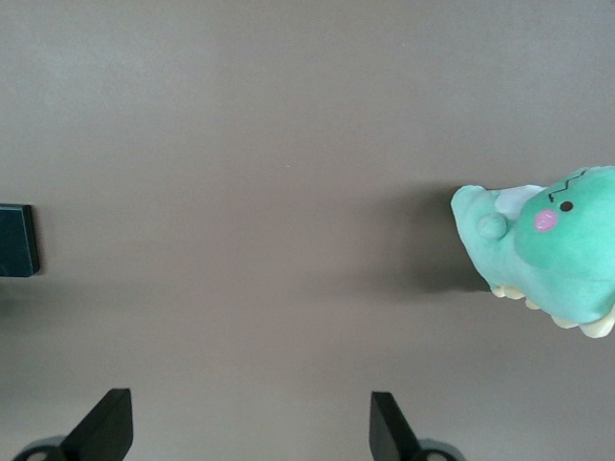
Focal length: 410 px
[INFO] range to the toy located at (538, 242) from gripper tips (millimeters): 272
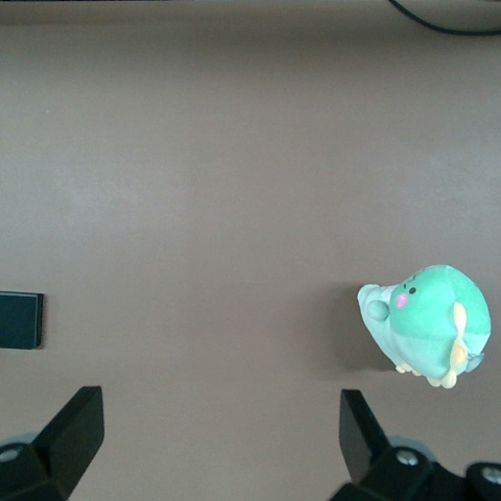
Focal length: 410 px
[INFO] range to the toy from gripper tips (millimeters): 324
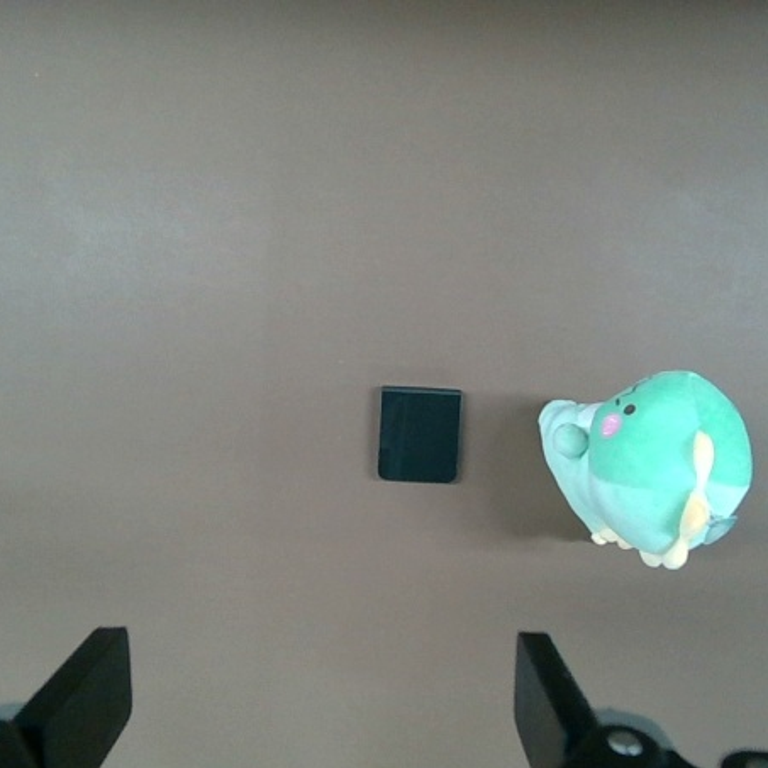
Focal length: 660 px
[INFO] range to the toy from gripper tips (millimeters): 320
